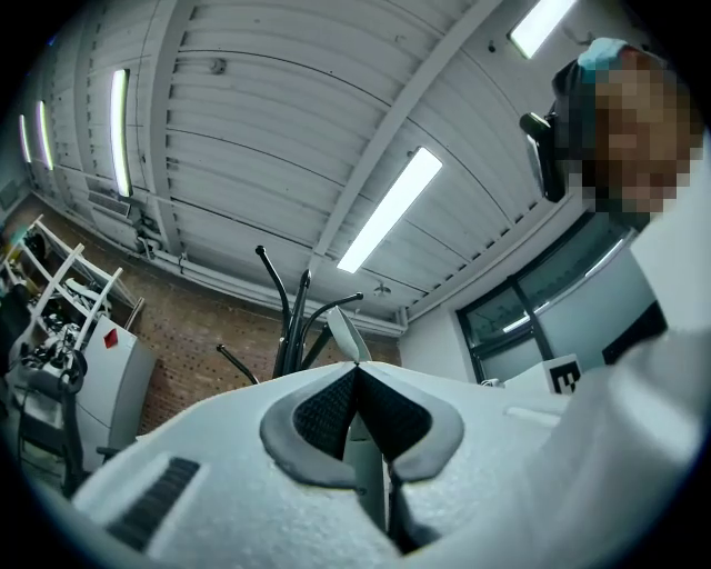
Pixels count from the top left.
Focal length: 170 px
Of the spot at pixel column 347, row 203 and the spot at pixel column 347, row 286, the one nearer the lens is the spot at pixel column 347, row 203.
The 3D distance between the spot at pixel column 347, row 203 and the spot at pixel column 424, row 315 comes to 214 centimeters.
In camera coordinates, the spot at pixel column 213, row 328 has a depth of 164 centimeters.
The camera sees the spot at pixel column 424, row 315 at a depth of 260 centimeters.
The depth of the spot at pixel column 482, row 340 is 199 centimeters.
